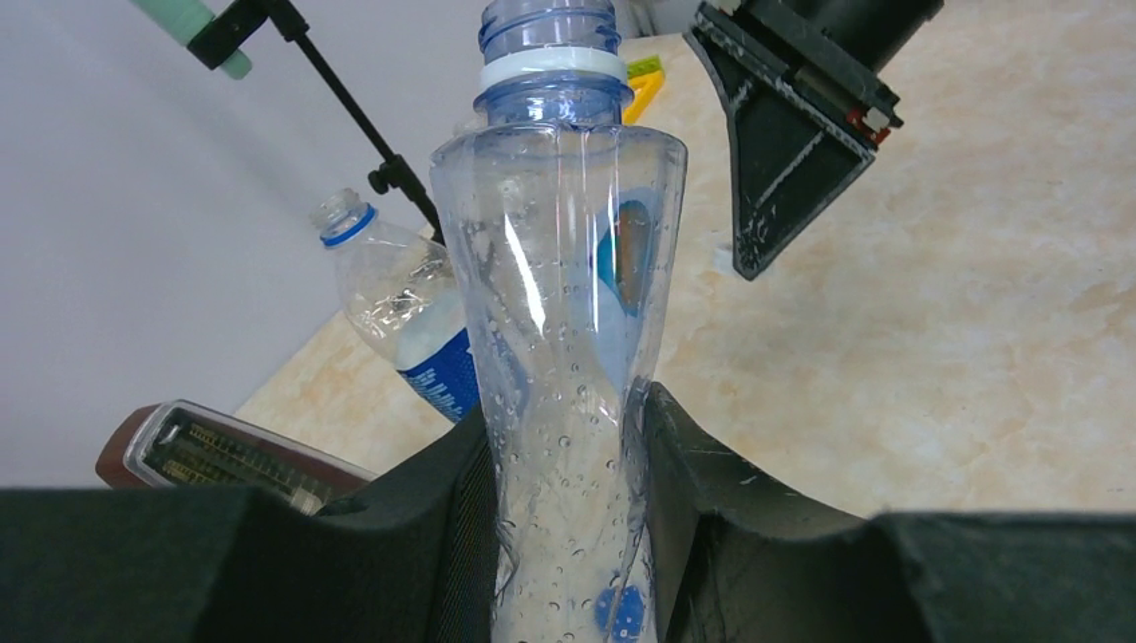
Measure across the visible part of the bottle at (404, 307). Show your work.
Physical size ≈ 12.7 cm
Edges: (366, 202), (443, 414)
Size in pixels = √((443 − 366)² + (414 − 202)²) = 226 px
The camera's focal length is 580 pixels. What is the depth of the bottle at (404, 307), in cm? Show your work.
Depth = focal length × physical size ÷ size in pixels = 580 × 12.7 ÷ 226 = 32.6 cm
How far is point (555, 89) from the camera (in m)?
0.107
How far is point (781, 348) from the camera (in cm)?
39.5
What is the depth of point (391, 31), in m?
0.671
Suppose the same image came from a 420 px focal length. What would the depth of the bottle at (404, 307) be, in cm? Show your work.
Depth = focal length × physical size ÷ size in pixels = 420 × 12.7 ÷ 226 = 23.6 cm
